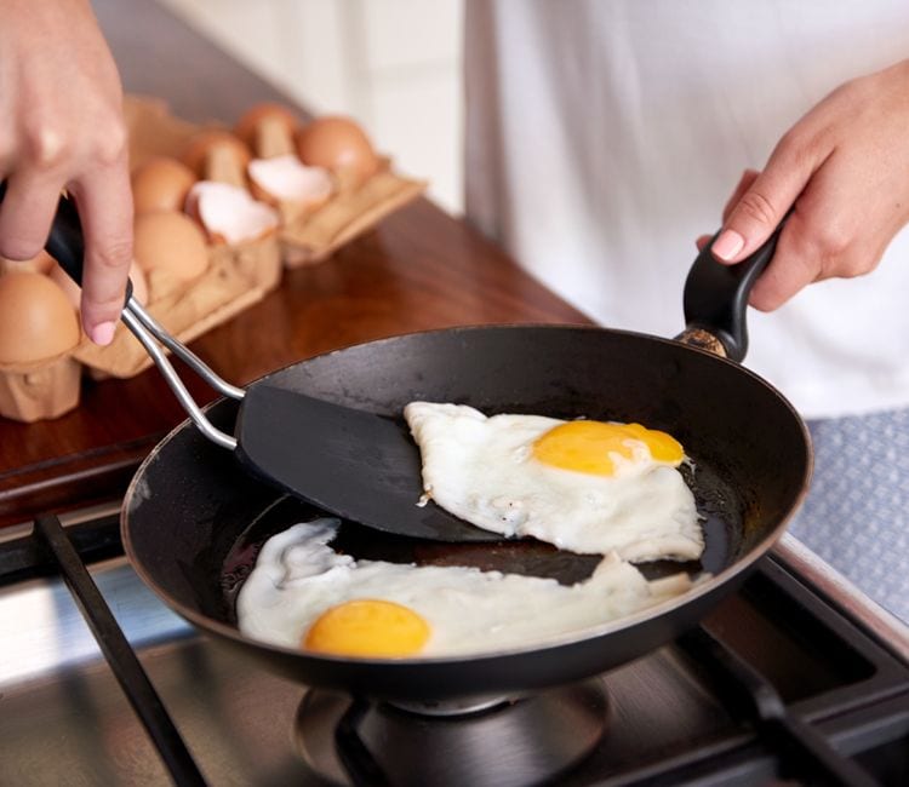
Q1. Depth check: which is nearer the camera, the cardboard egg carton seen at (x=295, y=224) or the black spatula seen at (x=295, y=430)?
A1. The closer one is the black spatula.

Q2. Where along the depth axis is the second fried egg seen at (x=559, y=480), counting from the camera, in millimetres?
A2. About 706 mm.

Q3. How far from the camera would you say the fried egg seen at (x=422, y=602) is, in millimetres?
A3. The fried egg seen at (x=422, y=602) sits about 643 mm away.

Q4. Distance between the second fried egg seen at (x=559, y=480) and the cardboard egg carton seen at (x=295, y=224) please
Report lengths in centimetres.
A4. I get 30.0 cm.

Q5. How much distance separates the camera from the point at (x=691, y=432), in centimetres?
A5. Somewhere near 73.6 cm.

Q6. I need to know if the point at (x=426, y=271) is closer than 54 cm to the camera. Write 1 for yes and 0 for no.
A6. 0

